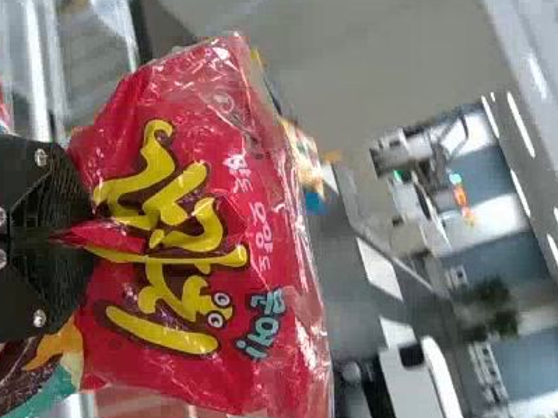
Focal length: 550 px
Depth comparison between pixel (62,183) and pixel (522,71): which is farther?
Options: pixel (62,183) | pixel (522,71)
pixel (522,71)
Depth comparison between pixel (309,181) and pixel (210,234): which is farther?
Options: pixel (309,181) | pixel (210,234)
pixel (309,181)
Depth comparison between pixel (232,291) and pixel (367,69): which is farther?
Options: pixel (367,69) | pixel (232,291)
pixel (367,69)
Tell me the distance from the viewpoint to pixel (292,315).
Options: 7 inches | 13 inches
7 inches
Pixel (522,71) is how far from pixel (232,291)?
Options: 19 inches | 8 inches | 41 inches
8 inches
